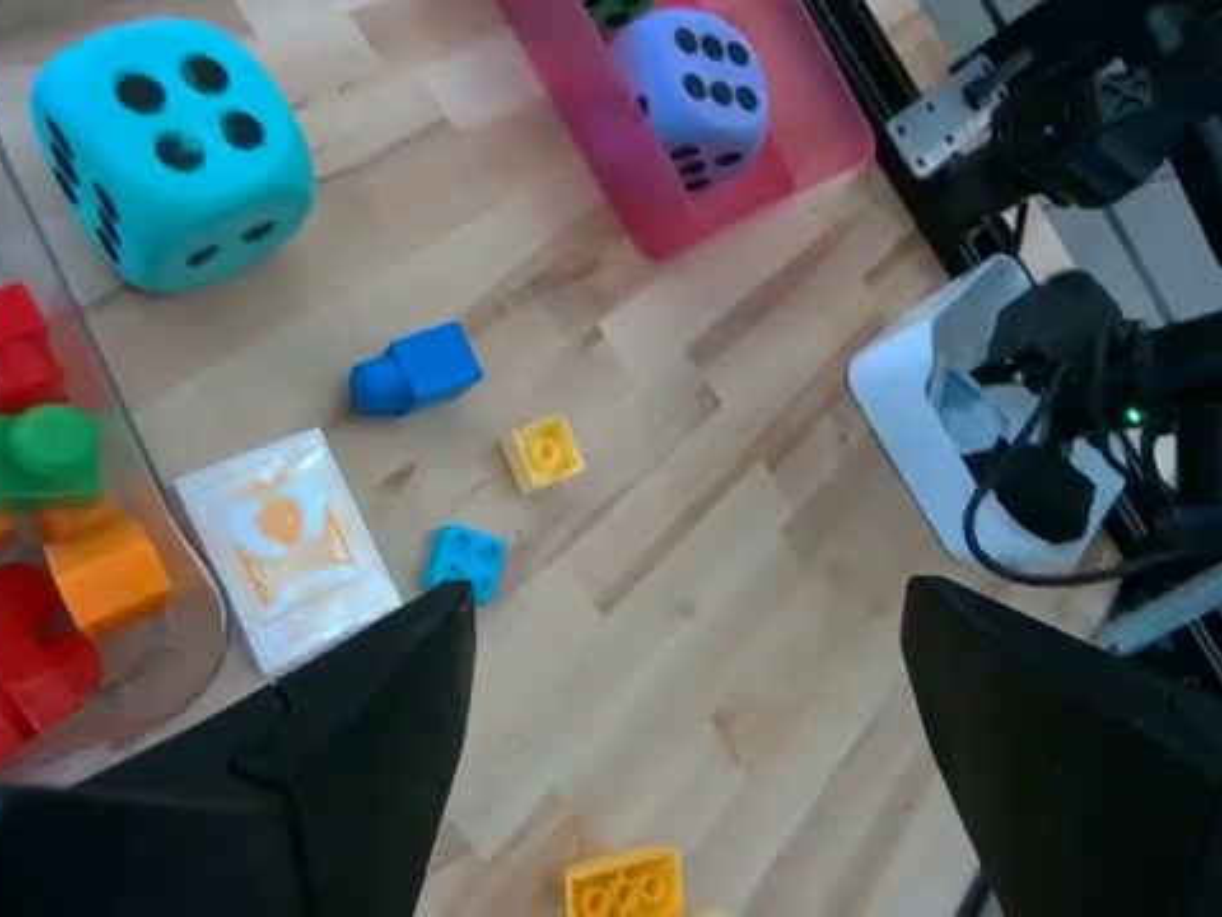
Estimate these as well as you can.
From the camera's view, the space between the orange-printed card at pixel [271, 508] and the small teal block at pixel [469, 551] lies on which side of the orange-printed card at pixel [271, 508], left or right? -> Right.
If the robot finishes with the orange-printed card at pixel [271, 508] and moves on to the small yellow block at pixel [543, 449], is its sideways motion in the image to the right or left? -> Right.
